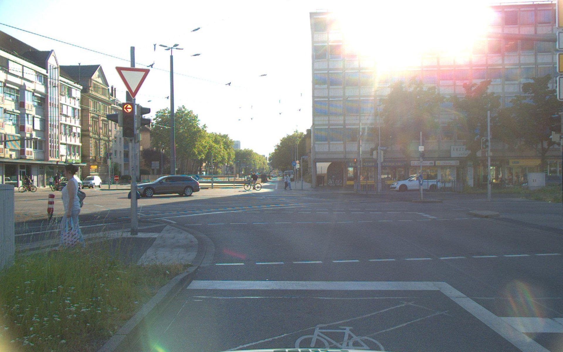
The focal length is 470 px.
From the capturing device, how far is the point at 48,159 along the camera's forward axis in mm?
69504

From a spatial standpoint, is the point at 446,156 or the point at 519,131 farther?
the point at 446,156

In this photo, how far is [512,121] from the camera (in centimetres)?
4666

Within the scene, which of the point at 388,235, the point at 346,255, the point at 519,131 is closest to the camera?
the point at 346,255

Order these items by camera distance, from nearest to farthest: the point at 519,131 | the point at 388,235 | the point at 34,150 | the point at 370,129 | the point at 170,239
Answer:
the point at 170,239 → the point at 388,235 → the point at 519,131 → the point at 370,129 → the point at 34,150

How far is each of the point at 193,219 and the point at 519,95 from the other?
44.3 metres

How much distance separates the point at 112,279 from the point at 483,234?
9596 millimetres

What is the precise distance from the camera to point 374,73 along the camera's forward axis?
5502 cm

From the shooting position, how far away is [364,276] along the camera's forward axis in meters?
7.15

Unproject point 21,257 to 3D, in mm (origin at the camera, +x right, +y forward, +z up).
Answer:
(-2920, 5233, -885)

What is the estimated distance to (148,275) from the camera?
6217 mm

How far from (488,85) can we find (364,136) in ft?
46.0

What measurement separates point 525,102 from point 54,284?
57.6m

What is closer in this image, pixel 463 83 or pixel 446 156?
pixel 463 83

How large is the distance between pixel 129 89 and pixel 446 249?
26.9ft

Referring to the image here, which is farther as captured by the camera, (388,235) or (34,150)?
(34,150)

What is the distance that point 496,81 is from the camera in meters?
55.8

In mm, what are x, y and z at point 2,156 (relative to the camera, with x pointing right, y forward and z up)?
(-34717, 58003, 1992)

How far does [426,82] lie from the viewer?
54.5 m

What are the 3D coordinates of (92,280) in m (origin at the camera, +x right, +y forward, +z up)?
(-2.22, 5.41, -1.17)

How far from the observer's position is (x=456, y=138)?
178ft

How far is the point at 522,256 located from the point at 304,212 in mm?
10722

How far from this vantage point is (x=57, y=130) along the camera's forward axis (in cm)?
7219
